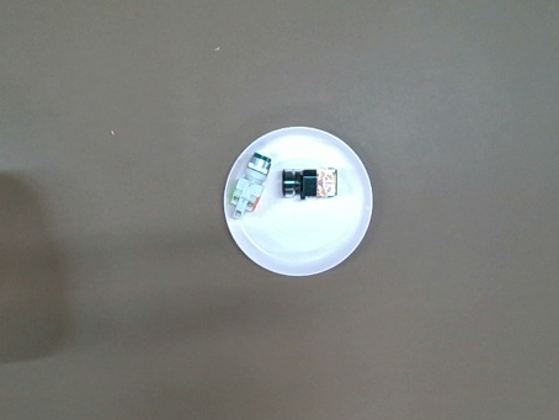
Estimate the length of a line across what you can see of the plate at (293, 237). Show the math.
Real span ≈ 18.5 cm
Edges: (297, 127), (297, 275)
Apparent span = 275 − 127 = 148 px
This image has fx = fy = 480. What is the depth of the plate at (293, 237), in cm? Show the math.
Depth = focal length × real span / apparent span = 480 × 18.5 / 148 = 60.0 cm
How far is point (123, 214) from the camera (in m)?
0.620
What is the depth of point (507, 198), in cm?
60.2
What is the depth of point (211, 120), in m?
0.596
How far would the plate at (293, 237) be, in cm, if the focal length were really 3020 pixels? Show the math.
Depth = focal length × real span / apparent span = 3020 × 18.5 / 148 = 377.5 cm
